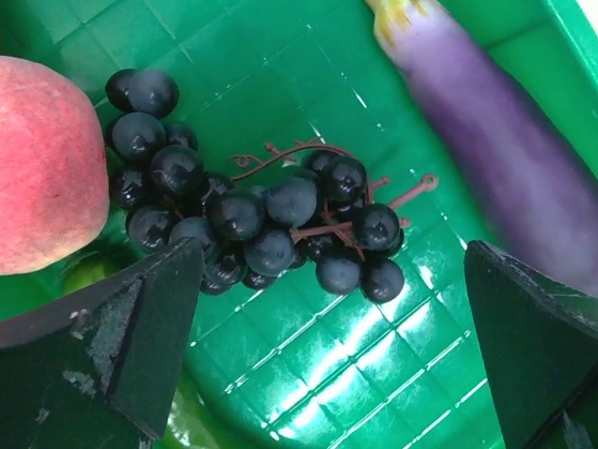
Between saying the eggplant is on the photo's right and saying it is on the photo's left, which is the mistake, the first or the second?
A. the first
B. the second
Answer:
B
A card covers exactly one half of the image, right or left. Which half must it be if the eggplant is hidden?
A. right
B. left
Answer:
A
